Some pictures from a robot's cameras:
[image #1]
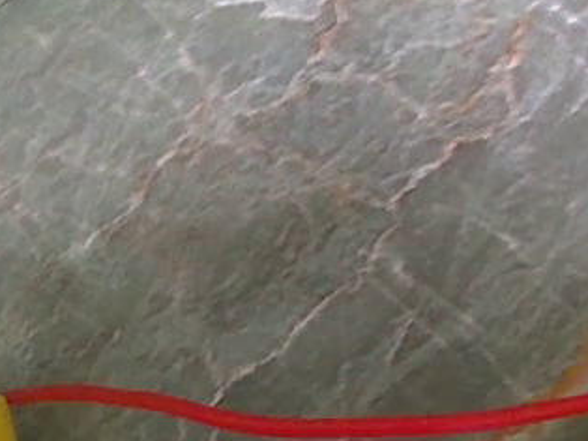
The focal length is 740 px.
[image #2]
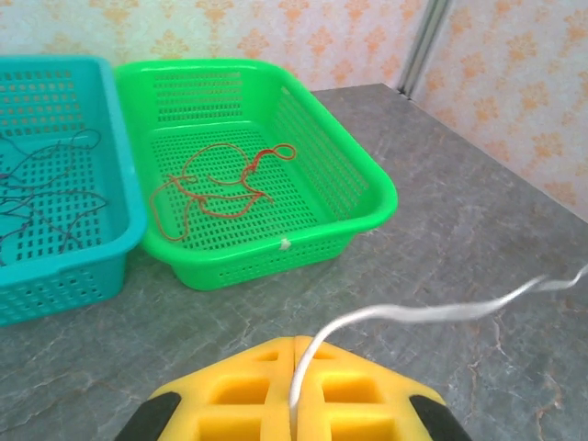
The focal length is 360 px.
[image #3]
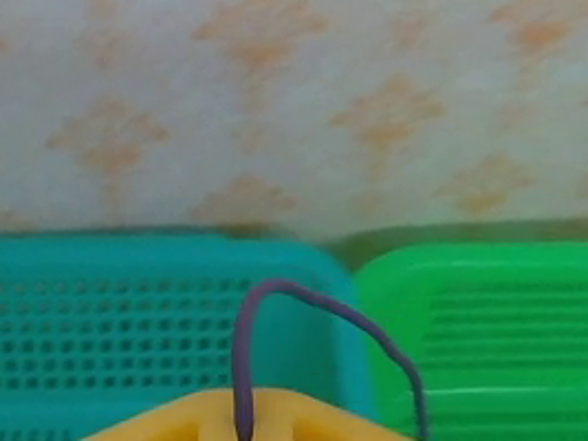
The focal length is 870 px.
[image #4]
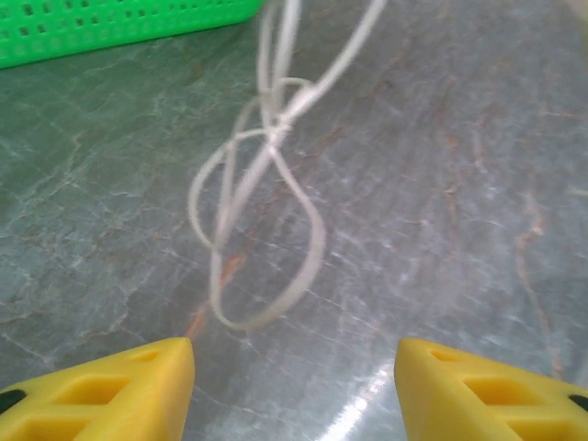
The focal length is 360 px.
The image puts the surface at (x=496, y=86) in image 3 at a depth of 45 centimeters.
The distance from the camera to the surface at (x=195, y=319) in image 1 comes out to 10 centimeters.
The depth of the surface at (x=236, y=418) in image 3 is 8 centimeters.
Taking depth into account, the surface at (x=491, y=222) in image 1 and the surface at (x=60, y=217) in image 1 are 5 centimeters apart.
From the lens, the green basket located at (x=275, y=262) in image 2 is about 36 centimeters away.
